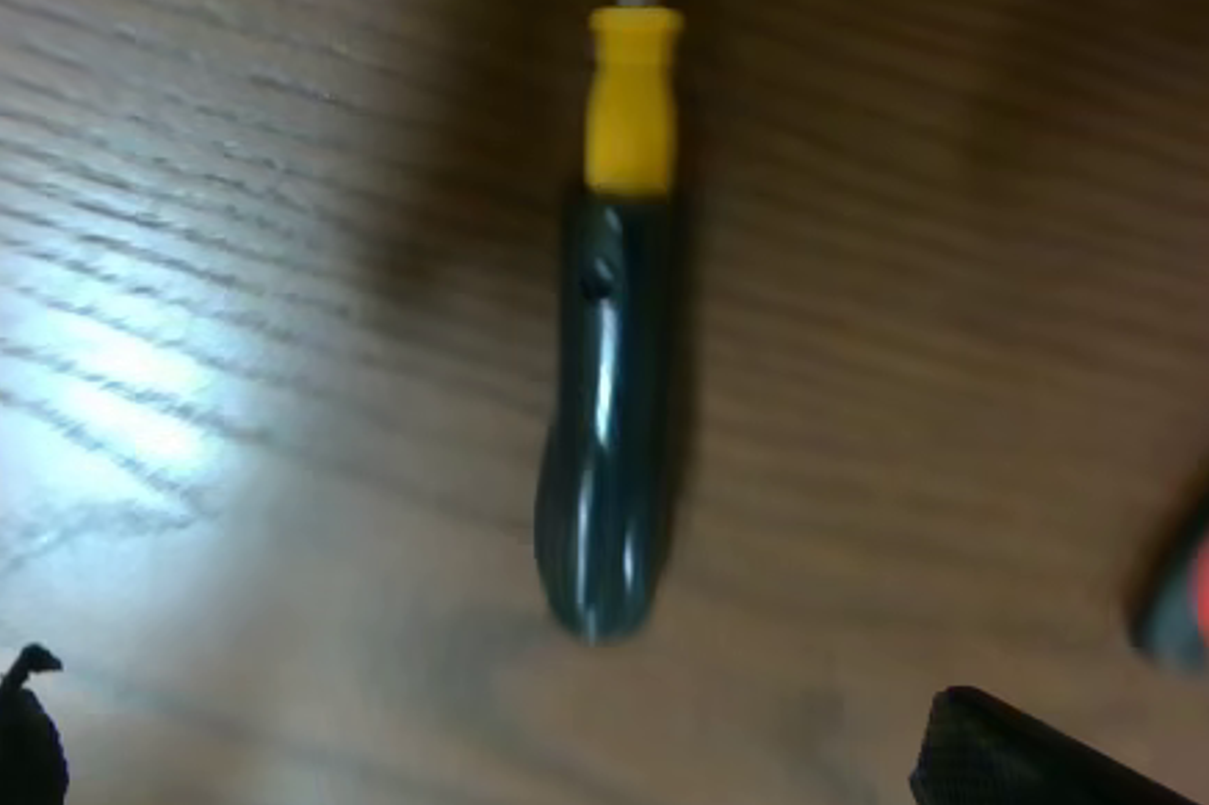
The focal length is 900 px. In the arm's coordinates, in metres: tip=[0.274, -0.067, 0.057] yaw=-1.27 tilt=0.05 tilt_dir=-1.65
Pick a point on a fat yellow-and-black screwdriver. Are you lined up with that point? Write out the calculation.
Fat yellow-and-black screwdriver: pixel (604, 510)
Going straight down, the gripper lands at: (465, 459)
Offset right in the image ≈ 0.021 m
Offset up in the image ≈ 0.001 m
Image right, in the arm's axes = (cos(yaw), sin(yaw)) = (cos(-1.27), sin(-1.27)) = (0.296, -0.955)
Image up, in the arm's axes = (-sin(yaw), cos(yaw)) = (0.955, 0.296)
Move = offset right × image right + offset up × image up = 0.021 × (0.296, -0.955) + 0.001 × (0.955, 0.296) = (0.007, -0.020) m
New position = tip + move = (0.274, -0.067) + (0.007, -0.020) = (0.281, -0.087) m
Distance to move = √(0.007² + (-0.020)²) = 0.021 m
Lined up (within 0.02 m)? 0.021 ≥ 0.02, so no
